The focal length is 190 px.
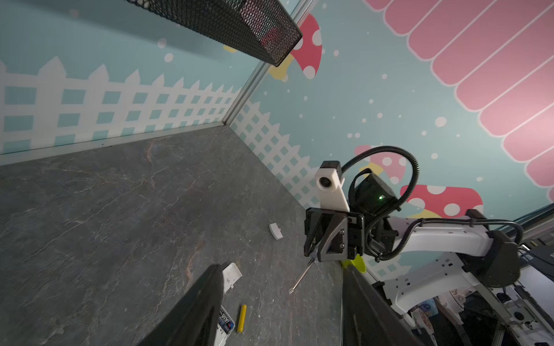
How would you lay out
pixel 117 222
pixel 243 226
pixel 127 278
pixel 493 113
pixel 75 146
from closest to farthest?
pixel 127 278 < pixel 117 222 < pixel 75 146 < pixel 243 226 < pixel 493 113

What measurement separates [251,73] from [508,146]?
89.0 cm

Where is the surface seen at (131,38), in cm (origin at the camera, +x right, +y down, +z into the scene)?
(-26.5, -21.4, 34.3)

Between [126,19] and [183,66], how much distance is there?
0.16 metres

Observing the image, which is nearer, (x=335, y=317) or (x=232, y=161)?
(x=335, y=317)

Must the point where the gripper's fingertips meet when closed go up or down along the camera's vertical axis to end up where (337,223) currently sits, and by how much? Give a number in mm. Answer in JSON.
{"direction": "down", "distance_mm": 32}

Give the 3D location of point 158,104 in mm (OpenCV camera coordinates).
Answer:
(-317, -153, 502)

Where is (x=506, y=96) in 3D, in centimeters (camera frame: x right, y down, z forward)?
(67.1, -19.7, 57.3)

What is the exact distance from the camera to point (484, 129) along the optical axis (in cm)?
61.0

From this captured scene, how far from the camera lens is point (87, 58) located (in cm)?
31.4

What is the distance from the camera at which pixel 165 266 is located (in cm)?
34.9

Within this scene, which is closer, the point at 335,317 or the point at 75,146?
the point at 75,146

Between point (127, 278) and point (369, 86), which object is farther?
point (369, 86)

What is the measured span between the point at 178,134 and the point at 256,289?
46.0cm

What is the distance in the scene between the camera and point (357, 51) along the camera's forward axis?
663mm

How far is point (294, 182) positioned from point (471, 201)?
63.5 cm

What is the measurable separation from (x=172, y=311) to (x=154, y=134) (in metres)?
0.59

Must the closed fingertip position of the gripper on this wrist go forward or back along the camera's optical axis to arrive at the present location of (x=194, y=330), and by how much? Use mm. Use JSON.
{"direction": "back", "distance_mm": 27}

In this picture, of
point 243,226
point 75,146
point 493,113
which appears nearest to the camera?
point 75,146

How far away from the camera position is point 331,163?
0.33 m

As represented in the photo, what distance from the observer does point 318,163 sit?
806mm

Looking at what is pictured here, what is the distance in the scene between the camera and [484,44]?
559mm

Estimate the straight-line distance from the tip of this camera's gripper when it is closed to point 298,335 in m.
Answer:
0.46

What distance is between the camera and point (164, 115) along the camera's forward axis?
549 millimetres

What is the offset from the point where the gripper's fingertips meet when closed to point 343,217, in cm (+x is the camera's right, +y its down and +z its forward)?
(10.1, 2.5, 21.6)

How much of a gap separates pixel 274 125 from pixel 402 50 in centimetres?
49.7

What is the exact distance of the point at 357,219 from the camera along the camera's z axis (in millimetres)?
322
